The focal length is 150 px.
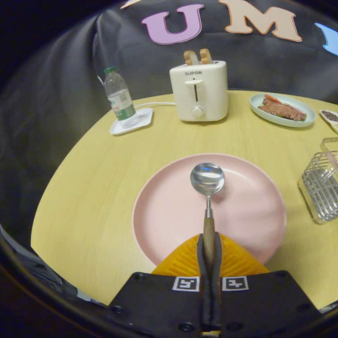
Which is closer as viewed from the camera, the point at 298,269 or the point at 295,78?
the point at 298,269

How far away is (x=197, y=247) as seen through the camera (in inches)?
4.23

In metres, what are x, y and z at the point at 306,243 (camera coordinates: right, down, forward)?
(0.174, 0.117, 0.119)

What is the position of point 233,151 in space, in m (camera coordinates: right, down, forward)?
(0.124, -0.041, 0.279)

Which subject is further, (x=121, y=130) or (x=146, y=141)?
(x=121, y=130)

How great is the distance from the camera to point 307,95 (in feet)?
1.362

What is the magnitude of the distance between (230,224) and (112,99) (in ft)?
1.463

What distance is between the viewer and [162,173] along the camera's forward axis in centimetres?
24.9

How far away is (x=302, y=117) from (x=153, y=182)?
14.79 inches

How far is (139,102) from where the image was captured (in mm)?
642

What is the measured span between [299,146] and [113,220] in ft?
1.328

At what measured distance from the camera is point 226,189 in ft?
0.715

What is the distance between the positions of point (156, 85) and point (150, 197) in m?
0.701

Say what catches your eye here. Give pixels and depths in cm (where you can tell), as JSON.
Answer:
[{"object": "green cap", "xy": [110, 70]}, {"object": "silver wire cutlery holder", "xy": [330, 187]}, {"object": "cream two-slot toaster", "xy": [198, 91], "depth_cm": 29.7}, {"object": "small white square tray", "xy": [133, 122], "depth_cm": 45.4}, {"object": "round pale pink plate", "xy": [170, 207], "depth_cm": 22.5}, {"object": "shiny steel spoon", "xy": [207, 181], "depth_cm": 19.3}]

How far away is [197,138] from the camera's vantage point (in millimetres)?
335

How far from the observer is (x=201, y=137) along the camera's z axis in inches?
13.28

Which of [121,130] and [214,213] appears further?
[121,130]

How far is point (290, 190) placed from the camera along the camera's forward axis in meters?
0.185
